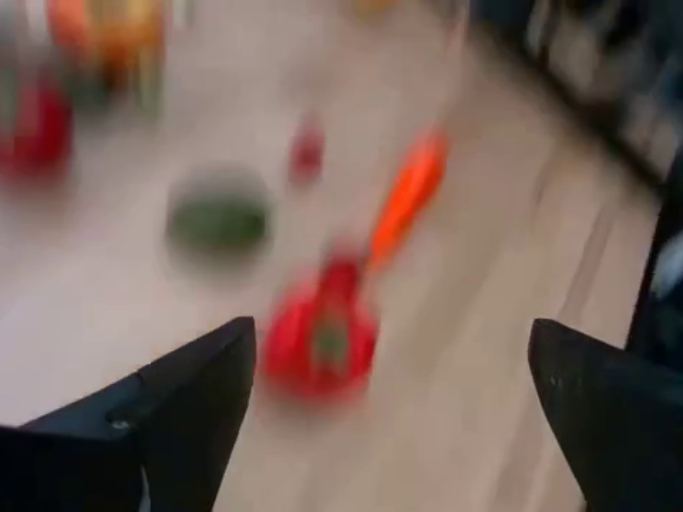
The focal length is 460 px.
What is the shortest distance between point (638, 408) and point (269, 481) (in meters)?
0.29

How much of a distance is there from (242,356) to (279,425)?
25.0 cm

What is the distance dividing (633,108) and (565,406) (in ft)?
2.53

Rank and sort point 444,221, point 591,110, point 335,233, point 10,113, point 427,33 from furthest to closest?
point 591,110, point 427,33, point 444,221, point 335,233, point 10,113

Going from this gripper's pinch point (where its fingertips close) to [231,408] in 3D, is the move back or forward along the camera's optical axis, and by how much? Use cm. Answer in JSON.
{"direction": "back", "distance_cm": 1.8}

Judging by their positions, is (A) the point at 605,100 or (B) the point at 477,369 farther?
(A) the point at 605,100

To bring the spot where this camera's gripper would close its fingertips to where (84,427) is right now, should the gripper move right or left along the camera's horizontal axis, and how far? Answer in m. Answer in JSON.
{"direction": "left", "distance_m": 0.042}

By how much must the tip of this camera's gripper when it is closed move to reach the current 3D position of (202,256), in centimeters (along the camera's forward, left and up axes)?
(23.6, 11.4, 2.0)

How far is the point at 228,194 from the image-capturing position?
32.9 centimetres

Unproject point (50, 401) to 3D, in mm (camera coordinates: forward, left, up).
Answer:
(274, 176, -88)

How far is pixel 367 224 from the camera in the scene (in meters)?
0.42

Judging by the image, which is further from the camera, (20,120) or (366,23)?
(366,23)

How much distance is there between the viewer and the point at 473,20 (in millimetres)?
599

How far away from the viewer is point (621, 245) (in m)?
0.58

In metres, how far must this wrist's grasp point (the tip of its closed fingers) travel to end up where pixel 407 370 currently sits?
0.29

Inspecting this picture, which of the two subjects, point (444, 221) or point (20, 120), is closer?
point (20, 120)

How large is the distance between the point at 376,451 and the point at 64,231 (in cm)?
27.5

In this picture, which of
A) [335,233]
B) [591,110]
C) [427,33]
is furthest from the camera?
[591,110]

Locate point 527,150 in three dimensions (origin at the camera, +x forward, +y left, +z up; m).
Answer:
(0.568, -0.228, 0.130)

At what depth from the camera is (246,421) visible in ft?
1.04

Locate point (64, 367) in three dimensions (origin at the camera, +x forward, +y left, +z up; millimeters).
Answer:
(283, 173, -70)

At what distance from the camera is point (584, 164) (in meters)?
0.61

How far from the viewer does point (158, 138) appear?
0.36 metres

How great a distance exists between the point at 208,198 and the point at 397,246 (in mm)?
183

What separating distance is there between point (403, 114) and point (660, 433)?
46.9 cm

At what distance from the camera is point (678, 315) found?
71.0 centimetres

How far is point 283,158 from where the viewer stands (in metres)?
0.41
